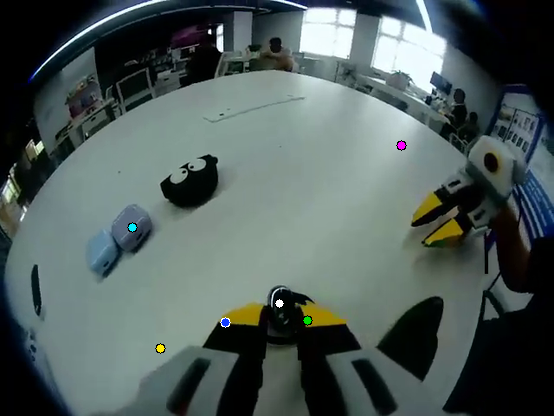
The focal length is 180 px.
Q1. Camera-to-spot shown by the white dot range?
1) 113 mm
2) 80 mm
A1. 1

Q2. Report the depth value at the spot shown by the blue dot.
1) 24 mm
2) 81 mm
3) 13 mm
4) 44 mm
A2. 2

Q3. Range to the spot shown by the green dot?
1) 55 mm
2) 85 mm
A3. 2

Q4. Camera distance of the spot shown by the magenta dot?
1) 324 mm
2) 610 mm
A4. 1

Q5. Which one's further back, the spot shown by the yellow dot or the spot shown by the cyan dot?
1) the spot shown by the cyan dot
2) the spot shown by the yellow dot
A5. 1

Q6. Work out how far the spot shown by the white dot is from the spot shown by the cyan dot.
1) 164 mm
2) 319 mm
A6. 1

